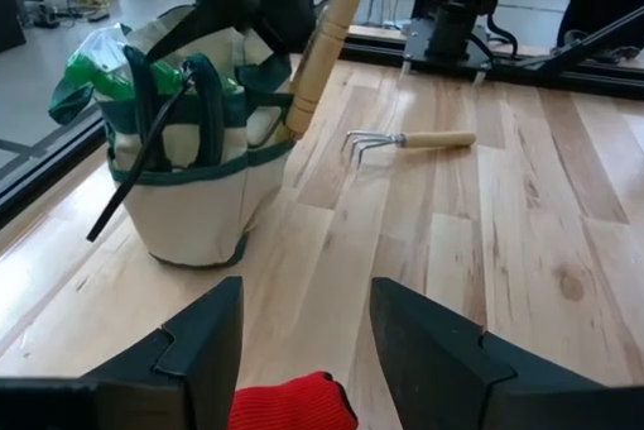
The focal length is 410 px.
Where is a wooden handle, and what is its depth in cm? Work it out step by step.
Position in the image: (322, 52)
Edge pixels: (301, 59), (331, 72)
Span in the image = √((331 − 301)² + (72 − 59)²) = 33 px
Actual span ≈ 2.1 cm
Distance from the camera = focal length × actual span / span in the image = 410 × 2.1 / 33 = 26.1 cm
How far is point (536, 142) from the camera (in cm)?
48.3
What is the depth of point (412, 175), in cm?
43.1
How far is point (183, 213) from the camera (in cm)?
27.3
